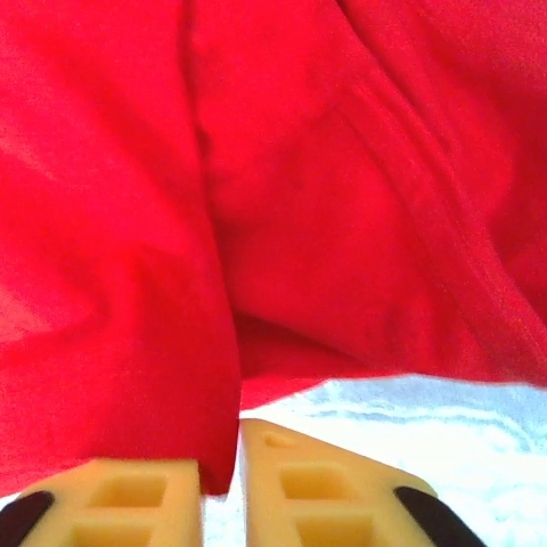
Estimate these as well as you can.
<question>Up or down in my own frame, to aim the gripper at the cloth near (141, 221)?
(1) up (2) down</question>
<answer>1</answer>
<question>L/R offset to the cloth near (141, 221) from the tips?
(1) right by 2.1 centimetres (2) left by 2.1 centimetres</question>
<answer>2</answer>
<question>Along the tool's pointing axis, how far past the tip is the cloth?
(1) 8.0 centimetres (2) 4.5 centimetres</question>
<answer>2</answer>
